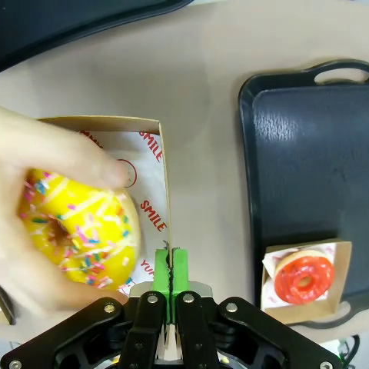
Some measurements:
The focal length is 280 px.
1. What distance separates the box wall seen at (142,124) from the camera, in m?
0.147 m
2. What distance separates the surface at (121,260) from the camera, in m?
0.164 m
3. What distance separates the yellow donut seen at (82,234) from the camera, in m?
0.159 m
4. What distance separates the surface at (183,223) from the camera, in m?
0.388 m
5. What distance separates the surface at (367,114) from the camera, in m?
0.314 m
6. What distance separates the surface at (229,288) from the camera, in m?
0.422 m
